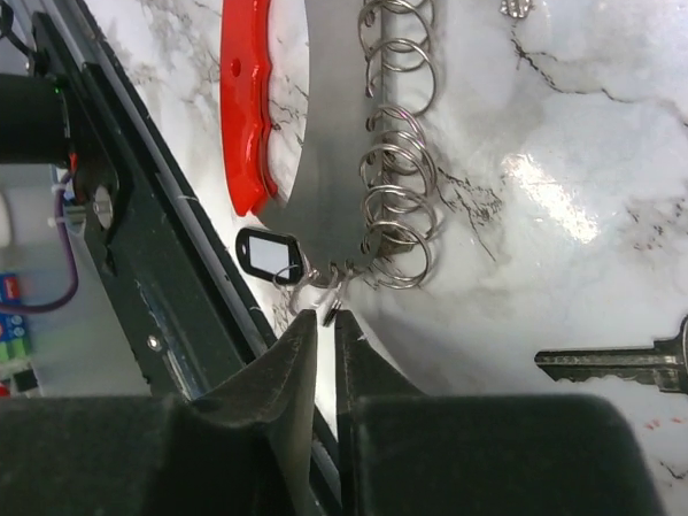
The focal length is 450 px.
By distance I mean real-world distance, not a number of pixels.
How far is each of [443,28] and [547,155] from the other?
0.152 feet

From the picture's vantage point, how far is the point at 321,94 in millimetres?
157

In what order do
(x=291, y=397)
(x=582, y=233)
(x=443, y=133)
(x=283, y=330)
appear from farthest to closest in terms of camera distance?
(x=283, y=330), (x=443, y=133), (x=582, y=233), (x=291, y=397)

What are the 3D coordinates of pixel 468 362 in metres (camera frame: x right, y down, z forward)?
(0.037, 0.031, 0.135)

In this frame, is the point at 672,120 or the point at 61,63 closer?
the point at 672,120

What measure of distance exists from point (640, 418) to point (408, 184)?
0.086 metres

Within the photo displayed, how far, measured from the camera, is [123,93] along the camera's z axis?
298 mm

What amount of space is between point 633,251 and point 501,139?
0.042 meters

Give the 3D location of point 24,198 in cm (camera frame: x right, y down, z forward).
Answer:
(-37.0, -6.9, 51.7)

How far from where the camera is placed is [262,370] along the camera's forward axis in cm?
9.4

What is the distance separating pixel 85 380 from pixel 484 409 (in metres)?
0.505

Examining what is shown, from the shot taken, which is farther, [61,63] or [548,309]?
[61,63]

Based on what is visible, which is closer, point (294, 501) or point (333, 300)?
point (294, 501)

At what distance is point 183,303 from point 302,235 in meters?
0.128

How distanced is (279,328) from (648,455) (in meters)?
0.140

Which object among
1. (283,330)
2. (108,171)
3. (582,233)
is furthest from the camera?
(108,171)

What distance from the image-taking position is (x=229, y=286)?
23.3 cm

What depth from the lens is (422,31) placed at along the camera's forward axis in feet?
0.422

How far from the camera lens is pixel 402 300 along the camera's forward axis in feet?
0.489

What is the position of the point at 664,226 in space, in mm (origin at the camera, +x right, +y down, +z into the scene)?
(69, -7, 95)

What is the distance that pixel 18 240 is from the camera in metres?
0.571

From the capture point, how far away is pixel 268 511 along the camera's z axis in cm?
6.6

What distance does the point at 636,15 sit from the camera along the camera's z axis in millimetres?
93
